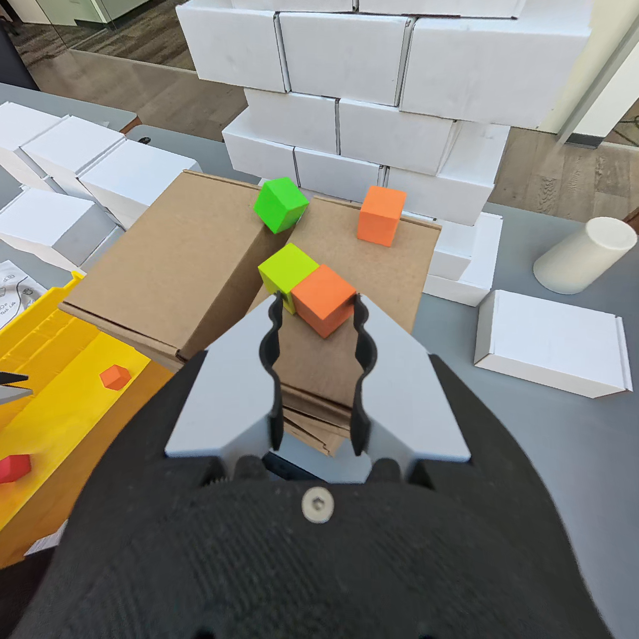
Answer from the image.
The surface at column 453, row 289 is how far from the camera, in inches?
16.6 in.
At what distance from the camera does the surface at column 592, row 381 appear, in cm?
33.2 cm.
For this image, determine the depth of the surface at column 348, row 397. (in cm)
14.7 cm.
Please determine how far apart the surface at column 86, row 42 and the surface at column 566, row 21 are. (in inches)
191.5 in.
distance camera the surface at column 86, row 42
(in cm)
296.9 cm.
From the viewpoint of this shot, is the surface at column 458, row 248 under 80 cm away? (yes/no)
Yes.
